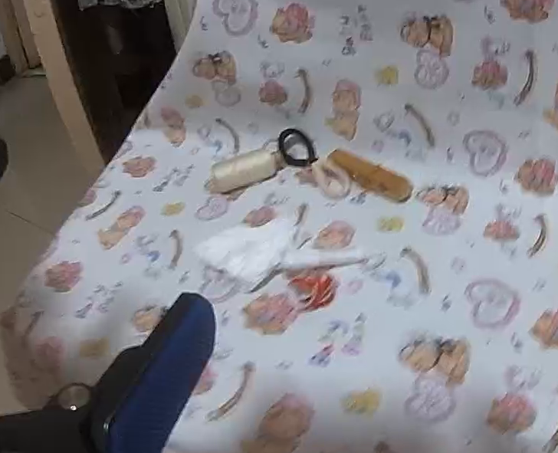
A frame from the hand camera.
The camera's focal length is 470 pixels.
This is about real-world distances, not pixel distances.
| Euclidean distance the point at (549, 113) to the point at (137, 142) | 364 millimeters. |
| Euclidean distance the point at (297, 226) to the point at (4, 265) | 1012 millimeters. |
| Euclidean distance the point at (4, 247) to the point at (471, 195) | 1155 millimeters. |
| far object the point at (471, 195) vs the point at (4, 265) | The point at (4, 265). |
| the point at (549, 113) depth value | 272 millimeters. |
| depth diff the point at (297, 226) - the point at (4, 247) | -768 millimeters. |
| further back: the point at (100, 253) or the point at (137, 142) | The point at (137, 142). |
